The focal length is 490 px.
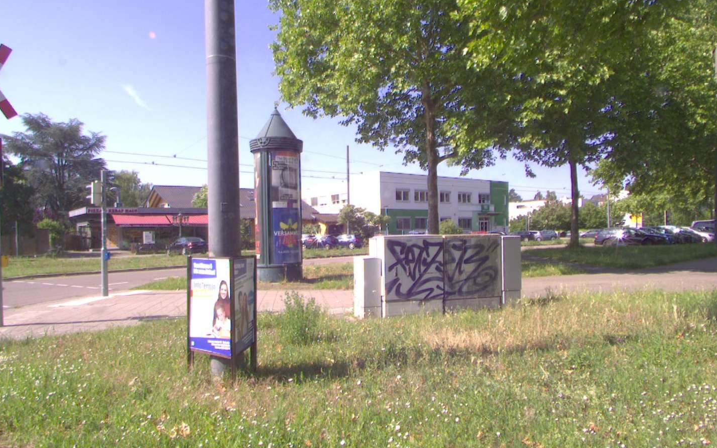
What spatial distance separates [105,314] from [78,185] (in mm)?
64550

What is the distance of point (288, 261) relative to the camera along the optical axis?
15466 mm

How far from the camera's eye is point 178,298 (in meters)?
12.1

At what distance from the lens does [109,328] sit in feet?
23.0

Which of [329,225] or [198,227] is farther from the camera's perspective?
[329,225]

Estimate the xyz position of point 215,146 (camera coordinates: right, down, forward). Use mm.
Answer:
(-1352, -702, 4624)

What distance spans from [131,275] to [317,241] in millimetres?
27917

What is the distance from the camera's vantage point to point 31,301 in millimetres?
11866

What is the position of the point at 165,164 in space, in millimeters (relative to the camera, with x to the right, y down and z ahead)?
(-11625, -3429, 29489)

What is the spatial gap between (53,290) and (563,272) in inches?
628

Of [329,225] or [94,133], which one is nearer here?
[329,225]

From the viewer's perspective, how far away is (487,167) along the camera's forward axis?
28317 millimetres

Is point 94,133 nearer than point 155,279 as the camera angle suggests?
No

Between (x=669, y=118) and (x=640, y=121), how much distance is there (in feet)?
4.44

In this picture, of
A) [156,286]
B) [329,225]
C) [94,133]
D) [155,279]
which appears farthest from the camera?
[94,133]

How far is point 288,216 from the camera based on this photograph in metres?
15.5

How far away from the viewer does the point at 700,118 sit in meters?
21.6

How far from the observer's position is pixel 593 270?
18.0 m

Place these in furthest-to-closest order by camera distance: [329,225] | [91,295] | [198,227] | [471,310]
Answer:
[329,225] → [198,227] → [91,295] → [471,310]

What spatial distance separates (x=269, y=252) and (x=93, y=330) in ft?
25.5

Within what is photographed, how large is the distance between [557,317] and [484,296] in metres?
1.61

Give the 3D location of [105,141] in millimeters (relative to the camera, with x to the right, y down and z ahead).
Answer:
(-37068, -11604, 71396)

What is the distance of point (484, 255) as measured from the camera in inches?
357
